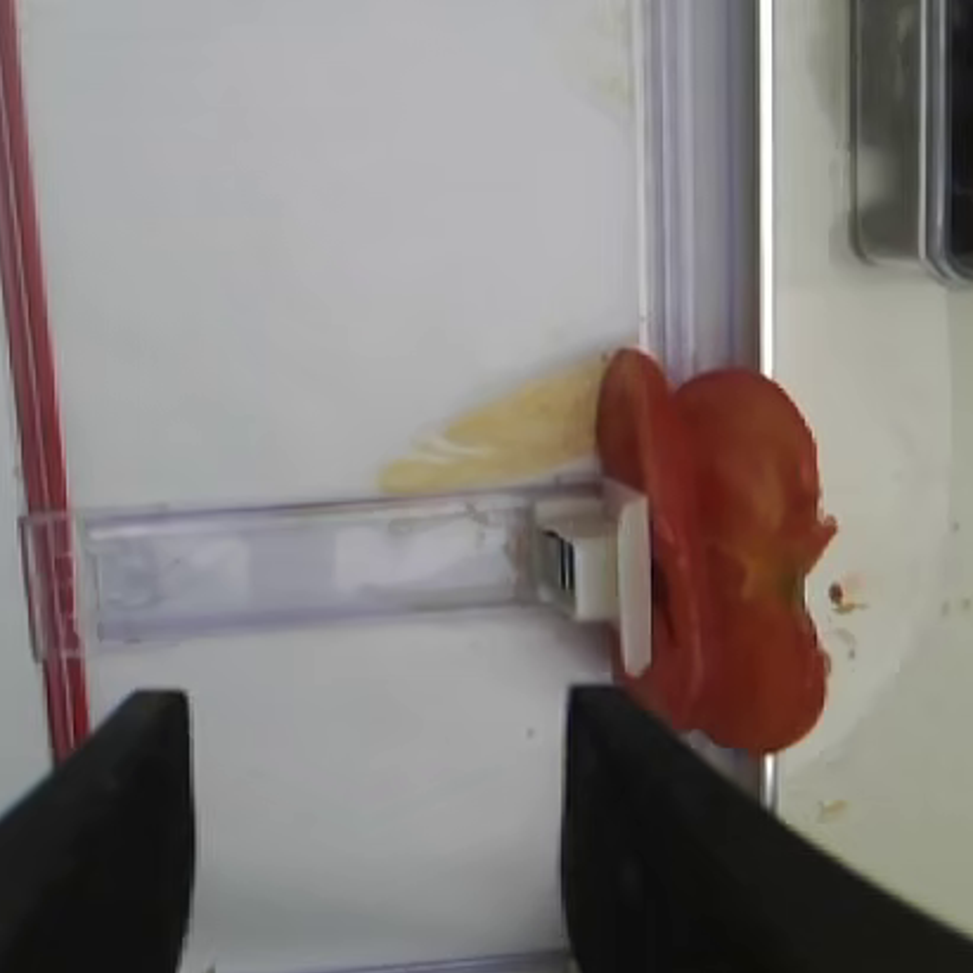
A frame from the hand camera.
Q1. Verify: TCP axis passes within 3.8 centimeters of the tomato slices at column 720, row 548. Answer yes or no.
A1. no

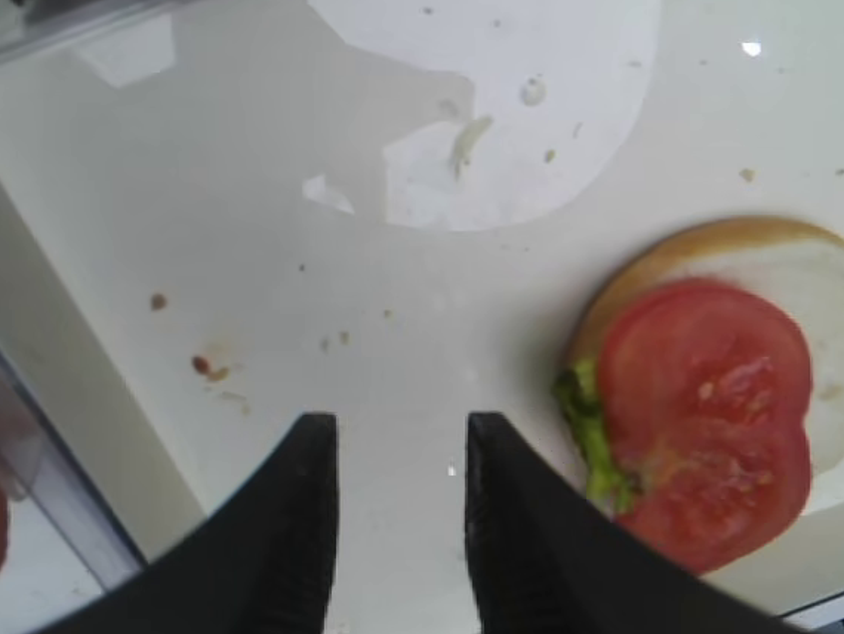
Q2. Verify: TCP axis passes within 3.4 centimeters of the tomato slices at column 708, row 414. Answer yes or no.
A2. no

